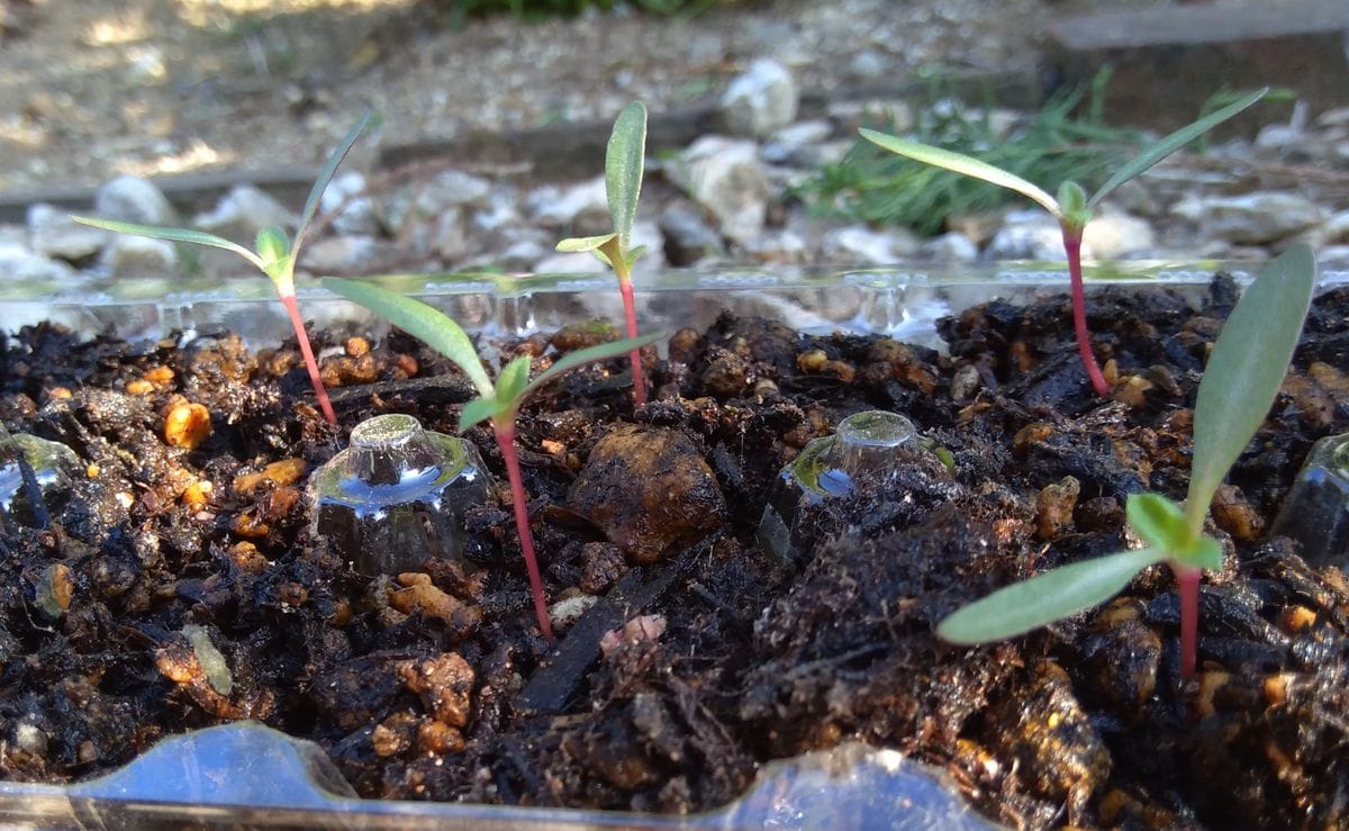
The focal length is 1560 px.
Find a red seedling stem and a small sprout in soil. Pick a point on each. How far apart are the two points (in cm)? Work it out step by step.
Red seedling stem: at (522, 525), depth ≈ 14.2 cm
Small sprout in soil: at (1212, 460), depth ≈ 12.3 cm
Offset in the image plane ≈ 5.7 cm
Depth offset = 14.2 − 12.3 = 1.9 cm
Straight-line distance = √(offset in the image plane² + depth offset²) = √(5.7² + 1.9²) = 6.0 cm
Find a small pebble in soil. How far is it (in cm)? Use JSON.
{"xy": [648, 491], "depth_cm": 15.2}
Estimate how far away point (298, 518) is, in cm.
15.9
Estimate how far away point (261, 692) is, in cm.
14.0
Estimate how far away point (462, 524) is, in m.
0.156
